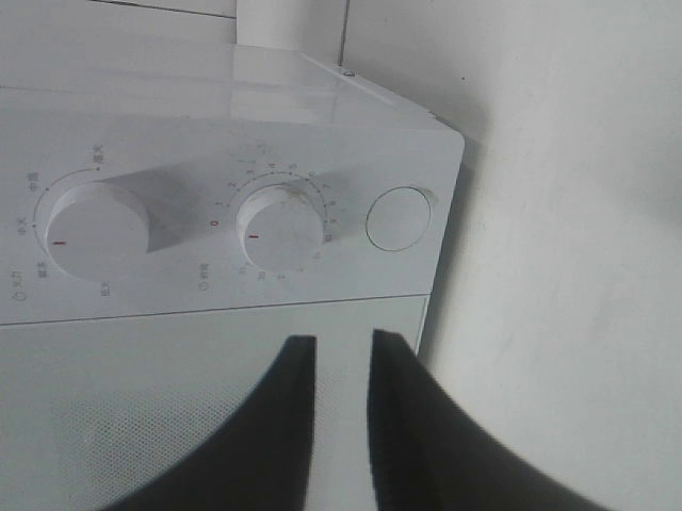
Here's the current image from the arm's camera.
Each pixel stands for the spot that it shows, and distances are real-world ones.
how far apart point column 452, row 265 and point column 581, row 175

about 10.5 centimetres

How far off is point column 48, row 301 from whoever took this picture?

about 23.0 centimetres

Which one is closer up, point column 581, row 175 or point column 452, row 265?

point column 581, row 175

